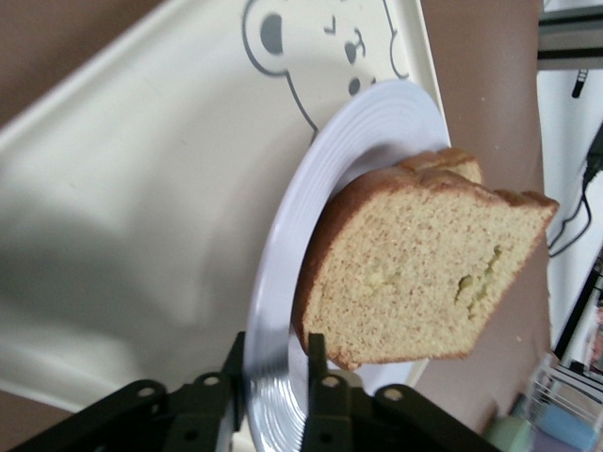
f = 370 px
Query: So how far away from us is pixel x=397, y=168 in this picture? Roughly is fine.
Result: 0.18 m
Query: I need to know if pixel x=147, y=231 is closer than 0.11 m to the camera. Answer yes or no.
Result: no
Query: I want to know how far pixel x=95, y=266 is from the camera. Roughly is fine.
Result: 0.14 m
Query: How much is the distance from pixel x=459, y=132 to pixel x=397, y=168? Roughly is fine.
Result: 0.17 m
Query: Now find how far pixel x=460, y=198 is from pixel x=182, y=298. Roughly is fine.
Result: 0.14 m
